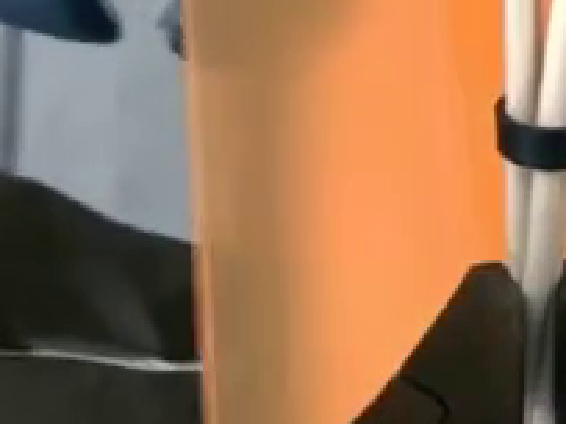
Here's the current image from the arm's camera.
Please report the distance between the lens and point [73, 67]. 178.4 centimeters.
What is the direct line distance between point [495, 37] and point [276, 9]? 5.7 centimeters.
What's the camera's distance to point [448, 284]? 17.9 centimeters.
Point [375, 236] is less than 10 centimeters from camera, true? No.
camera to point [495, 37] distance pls 17.2 centimeters.
